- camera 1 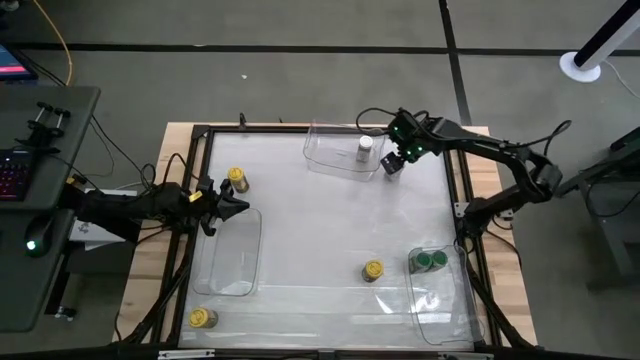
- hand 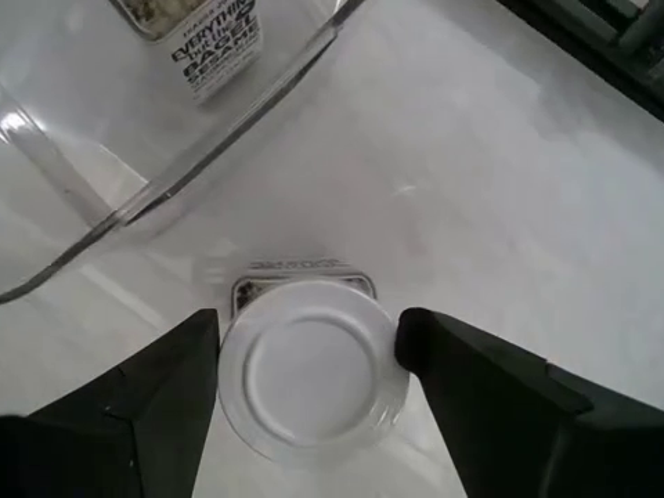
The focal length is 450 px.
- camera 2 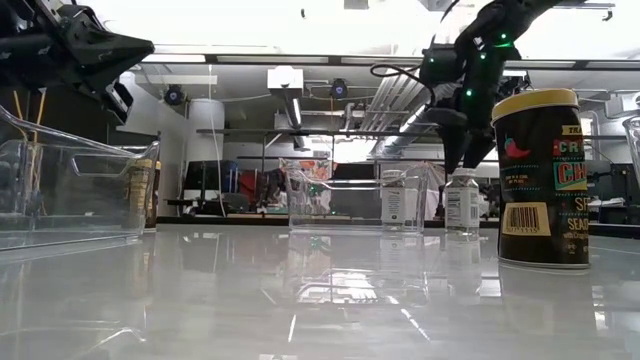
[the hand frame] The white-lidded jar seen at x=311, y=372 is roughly 3.9 cm across.
